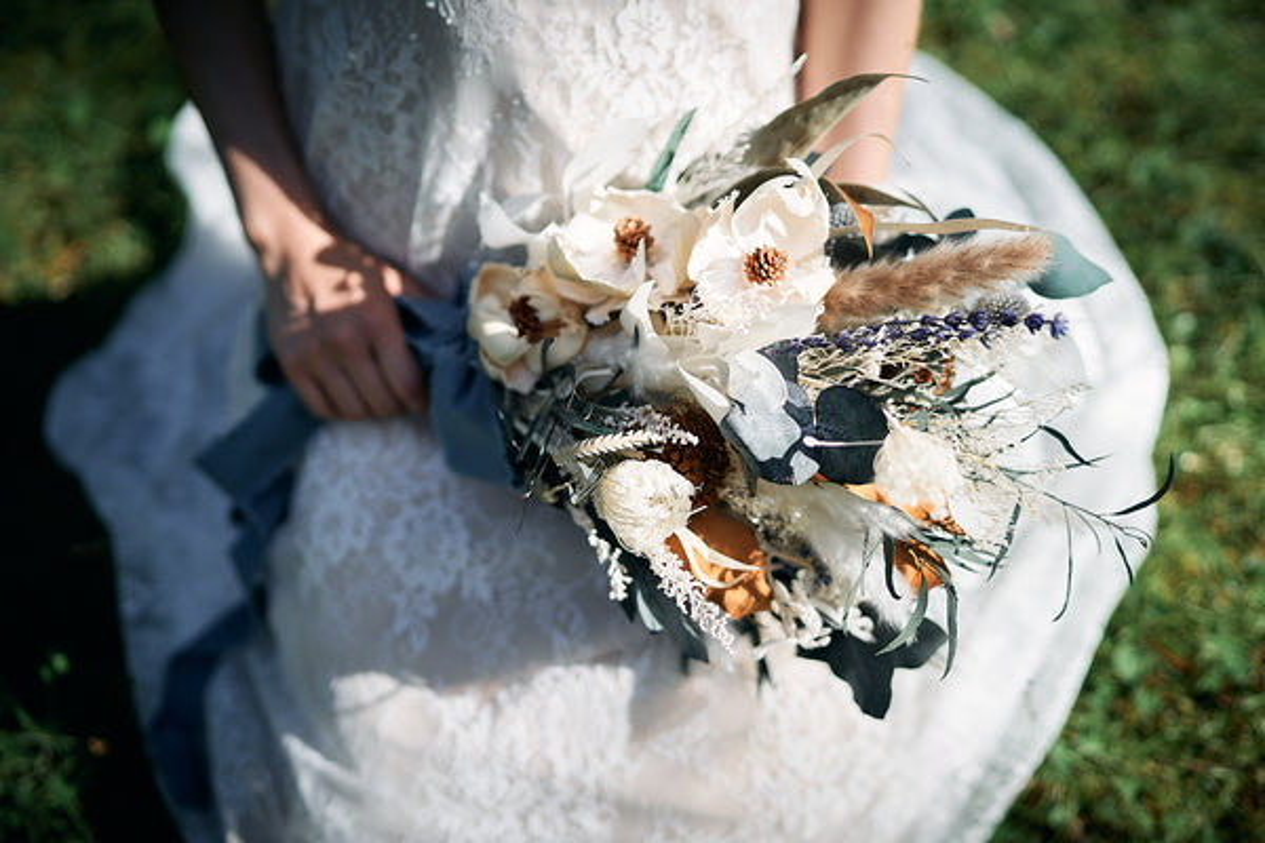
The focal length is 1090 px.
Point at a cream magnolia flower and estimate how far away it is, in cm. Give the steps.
Position in the image: (764, 264)
Edges: (726, 348), (806, 169)
Span in the image = √((806 − 726)² + (348 − 169)²) = 196 px
Physical span ≈ 8.8 cm
Distance = focal length × physical span ÷ span in the image = 1090 × 8.8 ÷ 196 = 48.9 cm
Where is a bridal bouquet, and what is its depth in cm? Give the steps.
Position in the image: (785, 393)
Edges: (481, 272), (1145, 538)
Span in the image = √((1145 − 481)² + (538 − 272)²) = 715 px
Physical span ≈ 32.4 cm
Distance = focal length × physical span ÷ span in the image = 1090 × 32.4 ÷ 715 = 49.4 cm
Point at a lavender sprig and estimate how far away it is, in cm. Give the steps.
Position in the image: (937, 329)
Edges: (785, 344), (1065, 319)
Span in the image = √((1065 − 785)² + (344 − 319)²) = 281 px
Physical span ≈ 11.8 cm
Distance = focal length × physical span ÷ span in the image = 1090 × 11.8 ÷ 281 = 45.8 cm
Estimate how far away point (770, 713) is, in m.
0.621
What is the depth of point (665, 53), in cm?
58.6
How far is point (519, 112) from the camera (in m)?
0.597
